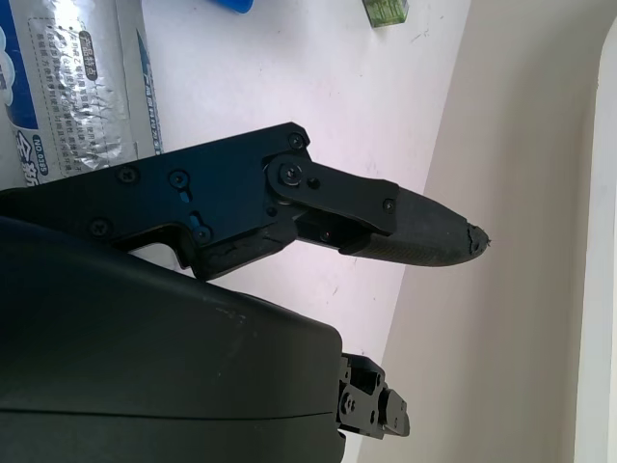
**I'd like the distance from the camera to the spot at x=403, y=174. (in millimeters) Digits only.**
494

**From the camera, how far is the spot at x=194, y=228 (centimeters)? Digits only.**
7.2

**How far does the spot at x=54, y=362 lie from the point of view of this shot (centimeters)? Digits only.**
4.8

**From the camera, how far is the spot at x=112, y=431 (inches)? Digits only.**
2.1

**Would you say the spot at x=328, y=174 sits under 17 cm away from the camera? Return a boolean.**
True

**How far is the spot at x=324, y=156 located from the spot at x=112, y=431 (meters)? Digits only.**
0.283

